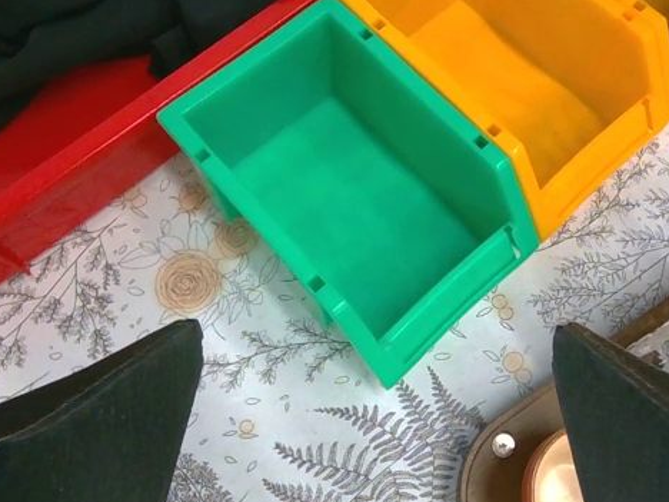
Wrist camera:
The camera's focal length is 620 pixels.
Q1. How much farther away does point (282, 286) sit than point (513, 465)? Roughly is fine. Answer in a sentence.
A1. The camera's distance to point (282, 286) is greater than its distance to point (513, 465) by 67 millimeters.

Q2. How much farther away does point (119, 39) sit than point (433, 336)? Roughly is fine. Answer in a sentence.
A2. The camera's distance to point (119, 39) is greater than its distance to point (433, 336) by 64 millimeters.

Q3. How far off is point (646, 248) from whoever took this picture? Roughly is fine. Tell me briefly.
A3. By my estimate, point (646, 248) is 367 millimeters from the camera.

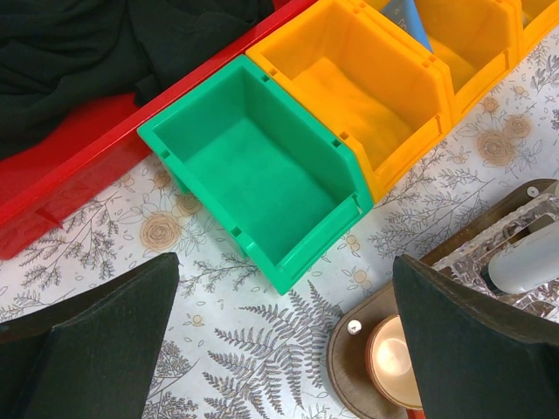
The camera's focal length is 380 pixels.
Q4. How much farther away does point (50, 85) sit than point (472, 326)? Roughly is fine. Answer in a sentence.
A4. The camera's distance to point (50, 85) is greater than its distance to point (472, 326) by 293 millimeters.

Q5. How far off is point (441, 305) from whoever took this picture? Roughly is fine. Tell me briefly.
A5. By my estimate, point (441, 305) is 101 millimeters from the camera.

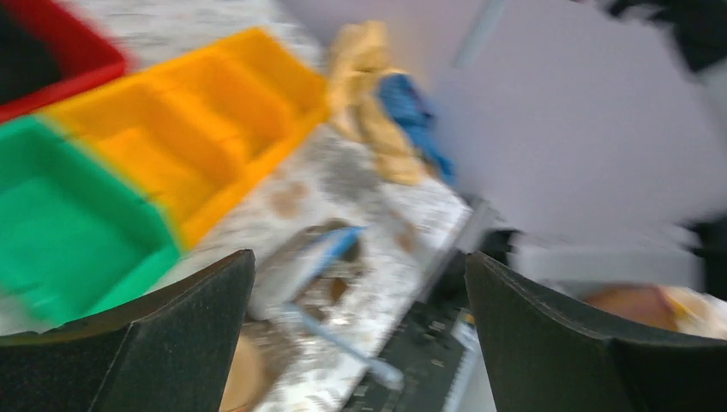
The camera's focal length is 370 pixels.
Q6. How much farther away does point (416, 170) sit than point (80, 72)? Roughly is fine. Answer in a sentence.
A6. The camera's distance to point (416, 170) is greater than its distance to point (80, 72) by 305 millimeters.

Q7. How far off is point (92, 178) from whoever took this picture? Roughly is fine. Tell me briefly.
A7. By my estimate, point (92, 178) is 346 millimeters from the camera.

